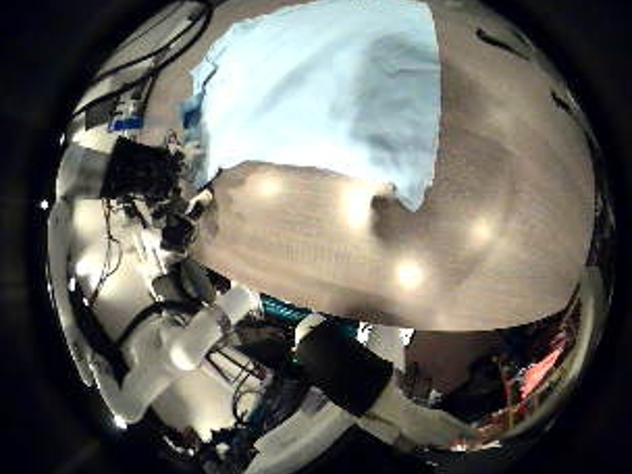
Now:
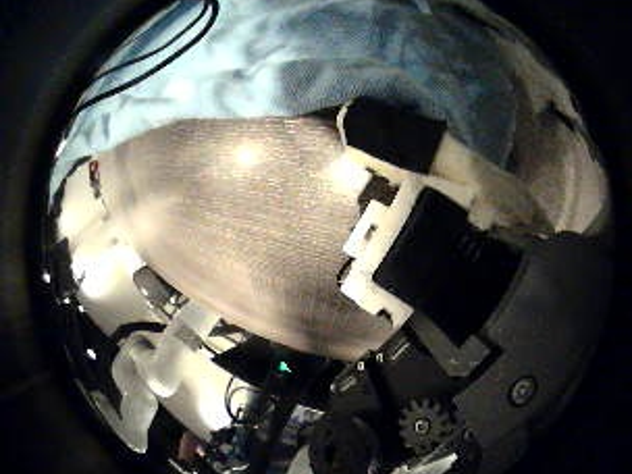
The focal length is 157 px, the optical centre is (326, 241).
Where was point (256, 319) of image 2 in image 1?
[301, 279]
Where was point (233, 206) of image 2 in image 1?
[312, 204]
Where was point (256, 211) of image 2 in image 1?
[323, 205]
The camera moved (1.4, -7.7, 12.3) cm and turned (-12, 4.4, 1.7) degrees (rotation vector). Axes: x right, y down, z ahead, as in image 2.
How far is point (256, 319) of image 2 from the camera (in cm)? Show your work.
Same point in image 1: (301, 279)
Lens distortion: too large to triangulate
Depth ≈ 15.9 cm
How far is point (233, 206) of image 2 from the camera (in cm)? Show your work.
Same point in image 1: (312, 204)
Lens distortion: too large to triangulate
Depth ≈ 8.1 cm
